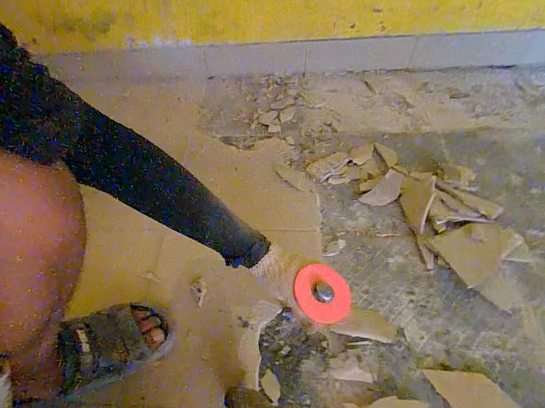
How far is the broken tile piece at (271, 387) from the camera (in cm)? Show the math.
Edges: (263, 375), (278, 404)
Physical size ≈ 5.0 cm
Size in pixels = √((278 − 263)² + (404 − 375)²) = 33 px
Focal length ≈ 310 px
Depth = focal length × physical size / size in pixels = 310 × 5.0 / 33 = 47.0 cm
